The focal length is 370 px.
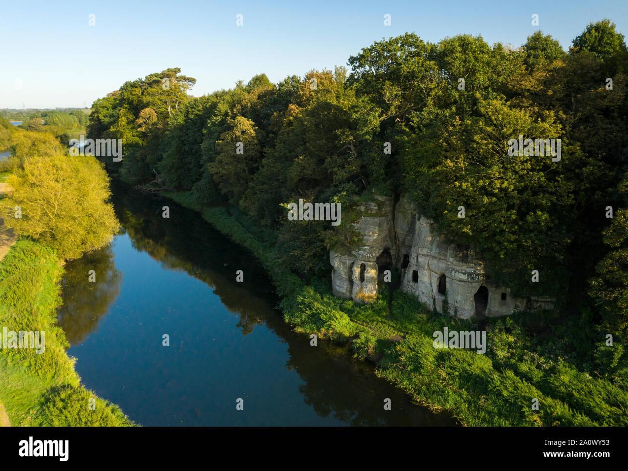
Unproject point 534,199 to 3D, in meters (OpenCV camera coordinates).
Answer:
(12.14, -2.00, 20.24)

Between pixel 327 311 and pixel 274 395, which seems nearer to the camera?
pixel 274 395

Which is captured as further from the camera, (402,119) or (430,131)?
(402,119)

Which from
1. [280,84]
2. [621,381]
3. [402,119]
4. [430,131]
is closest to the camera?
[621,381]

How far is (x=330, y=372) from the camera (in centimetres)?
2255

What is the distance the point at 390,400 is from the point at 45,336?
73.4 ft

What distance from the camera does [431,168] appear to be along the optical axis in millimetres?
23604

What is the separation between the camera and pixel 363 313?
84.0ft

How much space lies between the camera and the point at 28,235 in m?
35.7

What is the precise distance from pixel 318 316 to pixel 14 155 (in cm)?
7463

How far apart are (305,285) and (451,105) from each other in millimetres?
17677

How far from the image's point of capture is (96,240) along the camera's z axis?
36547mm

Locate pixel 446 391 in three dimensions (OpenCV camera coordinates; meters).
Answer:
(6.96, 8.21, 19.34)

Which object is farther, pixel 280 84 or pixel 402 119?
pixel 280 84

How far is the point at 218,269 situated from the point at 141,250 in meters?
12.3

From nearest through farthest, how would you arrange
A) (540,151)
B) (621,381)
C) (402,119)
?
(621,381)
(540,151)
(402,119)

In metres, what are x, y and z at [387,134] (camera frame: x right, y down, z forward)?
(5.66, -7.80, 28.31)

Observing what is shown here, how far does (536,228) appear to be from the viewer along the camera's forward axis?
20460 millimetres

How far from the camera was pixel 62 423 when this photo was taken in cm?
1707

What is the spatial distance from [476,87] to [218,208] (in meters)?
38.6

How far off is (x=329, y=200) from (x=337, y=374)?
12981 millimetres

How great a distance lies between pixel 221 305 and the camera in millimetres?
31006
